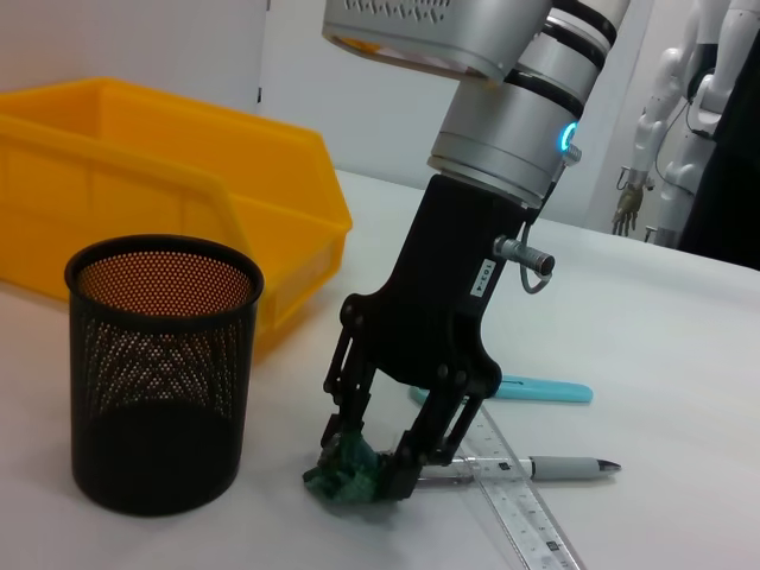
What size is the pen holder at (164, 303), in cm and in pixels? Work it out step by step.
Physical size ~ 12.9 cm
Opposite edges: (164, 235), (164, 513)
Size in pixels = 513 - 235 = 278 px
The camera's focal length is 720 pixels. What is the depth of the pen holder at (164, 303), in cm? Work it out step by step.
Depth = focal length * physical size / size in pixels = 720 * 12.9 / 278 = 33.4 cm
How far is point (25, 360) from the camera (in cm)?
41.6
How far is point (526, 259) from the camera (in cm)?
30.3
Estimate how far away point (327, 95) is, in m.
0.843
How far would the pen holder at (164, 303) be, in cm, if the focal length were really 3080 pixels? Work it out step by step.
Depth = focal length * physical size / size in pixels = 3080 * 12.9 / 278 = 142.9 cm
